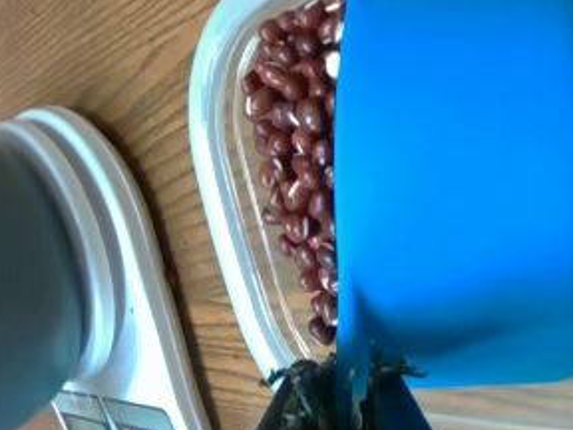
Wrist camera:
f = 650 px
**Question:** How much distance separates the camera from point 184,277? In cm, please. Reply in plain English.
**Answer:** 32.9 cm from the camera.

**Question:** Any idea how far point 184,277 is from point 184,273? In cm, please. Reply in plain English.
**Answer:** My estimate is 0.2 cm.

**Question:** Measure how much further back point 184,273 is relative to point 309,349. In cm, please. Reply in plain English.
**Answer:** I'd say 15.8 cm.

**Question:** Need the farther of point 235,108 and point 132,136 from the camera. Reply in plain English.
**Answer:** Point 132,136 is more distant.

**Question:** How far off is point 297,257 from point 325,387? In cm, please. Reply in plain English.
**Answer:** approx 8.7 cm

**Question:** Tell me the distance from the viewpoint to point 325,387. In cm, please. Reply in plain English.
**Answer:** Roughly 8.4 cm from the viewpoint.

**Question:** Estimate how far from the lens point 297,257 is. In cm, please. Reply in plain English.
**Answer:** Roughly 17.0 cm from the viewpoint.

